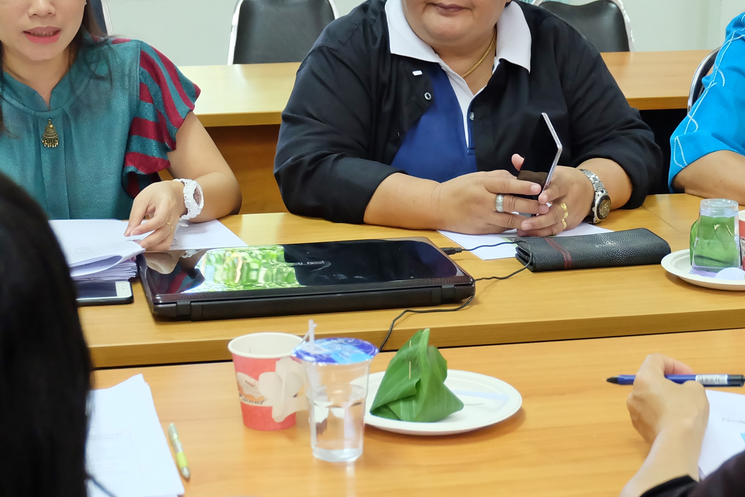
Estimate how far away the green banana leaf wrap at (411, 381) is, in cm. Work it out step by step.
Edge pixels: (421, 329), (421, 422)
True size ≈ 8.9 cm
Apparent size = 422 - 329 = 93 px
Focal length ≈ 1760 px
Distance = focal length * true size / apparent size = 1760 * 8.9 / 93 = 168.4 cm
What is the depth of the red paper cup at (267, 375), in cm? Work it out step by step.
Edge pixels: (267, 332), (267, 430)
True size ≈ 9.5 cm
Apparent size = 430 - 332 = 98 px
Distance = focal length * true size / apparent size = 1760 * 9.5 / 98 = 170.6 cm
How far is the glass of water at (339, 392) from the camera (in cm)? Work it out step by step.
Edge pixels: (334, 337), (334, 461)
True size ≈ 11.4 cm
Apparent size = 461 - 337 = 124 px
Distance = focal length * true size / apparent size = 1760 * 11.4 / 124 = 161.8 cm
